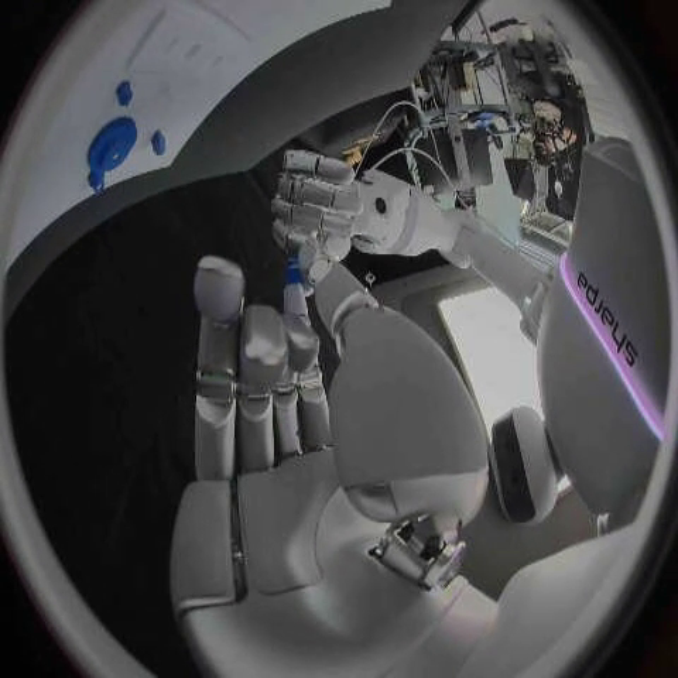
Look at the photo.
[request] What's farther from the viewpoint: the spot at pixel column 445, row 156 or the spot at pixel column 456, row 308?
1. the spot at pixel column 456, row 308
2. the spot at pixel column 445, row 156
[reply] 1
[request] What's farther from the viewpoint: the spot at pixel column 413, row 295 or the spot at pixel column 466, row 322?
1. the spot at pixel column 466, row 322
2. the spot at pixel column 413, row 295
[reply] 2
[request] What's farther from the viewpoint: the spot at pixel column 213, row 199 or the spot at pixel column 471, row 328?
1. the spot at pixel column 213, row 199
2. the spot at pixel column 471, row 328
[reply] 2
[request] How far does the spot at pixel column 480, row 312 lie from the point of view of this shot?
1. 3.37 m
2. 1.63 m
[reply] 2
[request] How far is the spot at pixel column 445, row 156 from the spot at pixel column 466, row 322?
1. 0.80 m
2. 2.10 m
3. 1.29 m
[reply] 3
